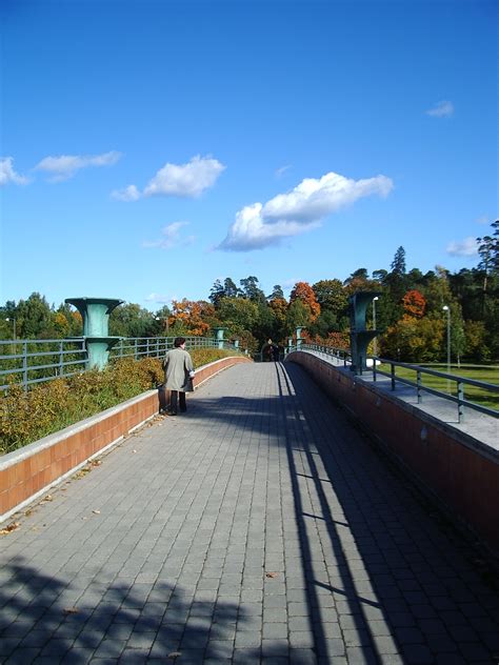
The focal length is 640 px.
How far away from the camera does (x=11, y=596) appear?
4246 millimetres

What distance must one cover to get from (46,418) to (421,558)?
4442mm

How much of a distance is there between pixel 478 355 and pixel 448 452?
232 ft

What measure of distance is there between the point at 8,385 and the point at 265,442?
4.15m

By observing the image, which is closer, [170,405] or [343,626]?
[343,626]

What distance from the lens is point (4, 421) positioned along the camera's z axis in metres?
6.62

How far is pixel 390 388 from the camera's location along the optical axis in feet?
32.4

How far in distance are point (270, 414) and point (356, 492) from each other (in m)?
6.62

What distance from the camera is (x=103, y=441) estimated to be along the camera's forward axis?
29.5 ft

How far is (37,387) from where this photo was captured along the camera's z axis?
8531mm

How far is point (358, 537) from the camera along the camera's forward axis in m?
5.45

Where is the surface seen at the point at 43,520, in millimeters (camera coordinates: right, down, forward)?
(-1883, 1720, 5895)

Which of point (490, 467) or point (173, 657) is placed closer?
point (173, 657)

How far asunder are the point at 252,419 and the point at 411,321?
69.6 m

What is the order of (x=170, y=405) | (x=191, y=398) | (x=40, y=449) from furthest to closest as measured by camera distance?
1. (x=191, y=398)
2. (x=170, y=405)
3. (x=40, y=449)

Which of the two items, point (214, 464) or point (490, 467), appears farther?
point (214, 464)

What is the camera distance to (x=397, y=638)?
365 cm

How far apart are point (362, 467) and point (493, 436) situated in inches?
118

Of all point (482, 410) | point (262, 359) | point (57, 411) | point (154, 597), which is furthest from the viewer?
point (262, 359)

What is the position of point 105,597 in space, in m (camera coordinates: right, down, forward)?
(-0.95, 1.74, 4.24)

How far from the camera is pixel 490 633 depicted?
3.65 m

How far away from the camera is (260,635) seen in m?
3.71

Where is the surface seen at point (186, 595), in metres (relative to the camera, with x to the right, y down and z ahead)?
(-0.42, 1.74, 4.27)
